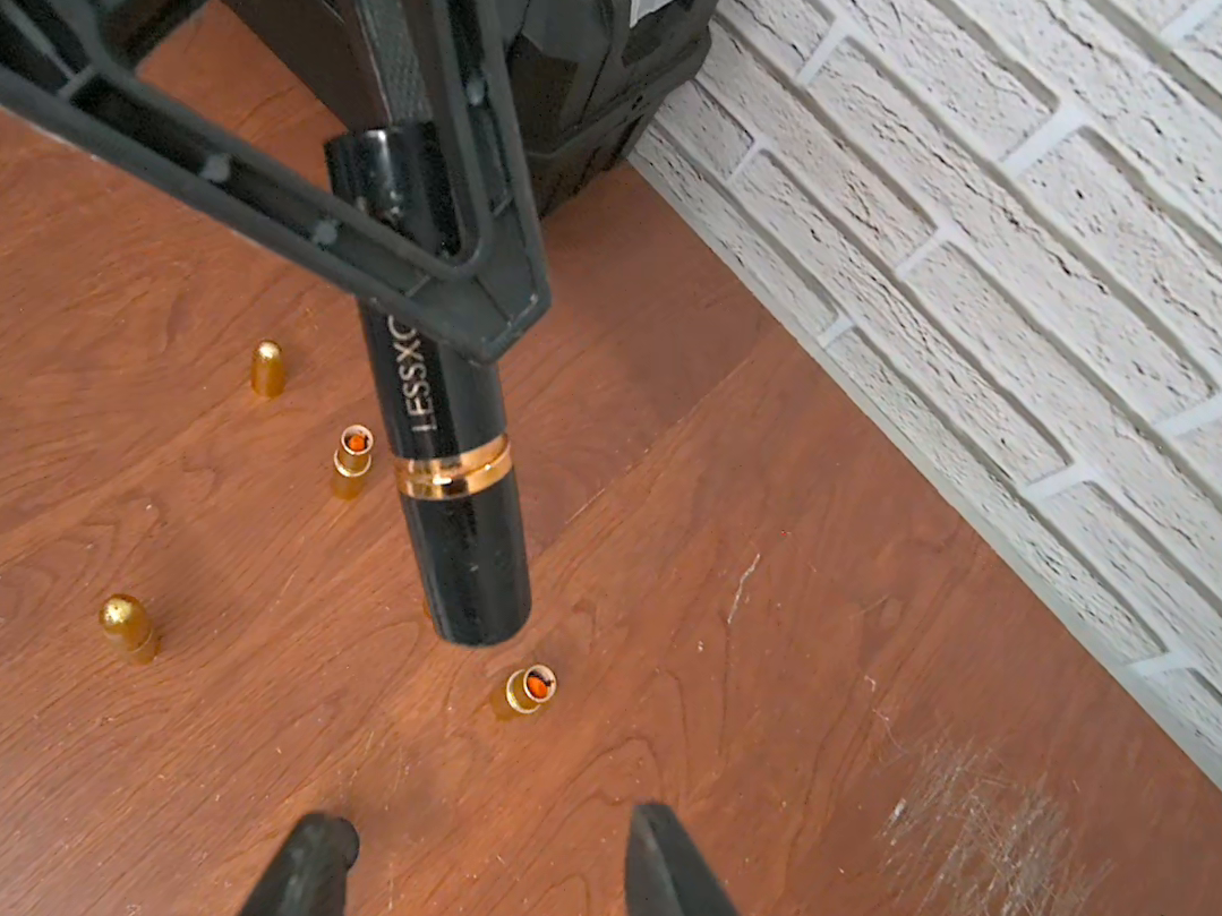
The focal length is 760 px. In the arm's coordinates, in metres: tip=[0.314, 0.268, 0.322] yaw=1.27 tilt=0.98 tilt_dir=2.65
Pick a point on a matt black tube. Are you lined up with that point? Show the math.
Matt black tube: at (445, 426)
Where the gripper would land, going straight down: (322, 856)
Offset right in the image ≈ -0.010 m (as if seen from straight overhead; perspective puts the point's pixel right of the landing spot)
Offset up in the image ≈ 0.057 m
Image right, in the arm's axes = (cos(yaw), sin(yaw)) = (cos(1.27), sin(1.27)) = (0.296, 0.955)
Image up, in the arm's axes = (-sin(yaw), cos(yaw)) = (-0.955, 0.296)
Move = offset right · image right + offset up · image up = -0.010 · (0.296, 0.955) + 0.057 · (-0.955, 0.296) = (-0.057, 0.007) m
New position = tip + move = (0.314, 0.268) + (-0.057, 0.007) = (0.257, 0.275) m
Distance to move = √((-0.057)² + 0.007²) = 0.057 m
Lined up (within 0.02 m)? 0.057 ≥ 0.02, so no
